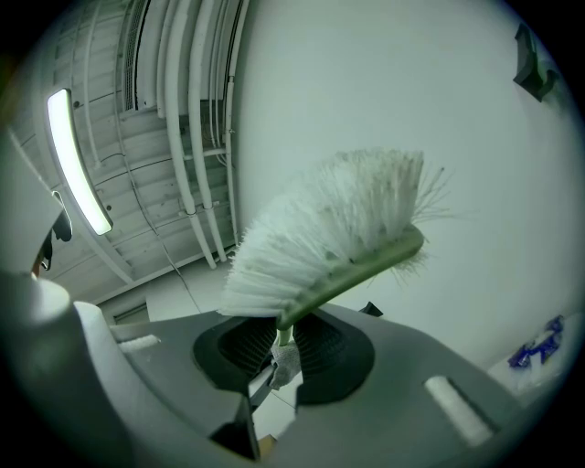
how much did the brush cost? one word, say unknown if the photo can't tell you Unknown
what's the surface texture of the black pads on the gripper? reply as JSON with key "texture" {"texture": "ribbed"}
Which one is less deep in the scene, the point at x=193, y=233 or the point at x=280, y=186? The point at x=280, y=186
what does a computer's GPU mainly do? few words renders graphics and parallel computations
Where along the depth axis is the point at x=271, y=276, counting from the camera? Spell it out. Eight centimetres
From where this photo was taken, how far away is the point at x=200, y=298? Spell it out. One hundred forty-one centimetres
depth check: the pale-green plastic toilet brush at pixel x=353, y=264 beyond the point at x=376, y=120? Nope
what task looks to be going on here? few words gripper holding up a brush
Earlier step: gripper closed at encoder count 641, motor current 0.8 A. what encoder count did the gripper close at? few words 641 counts
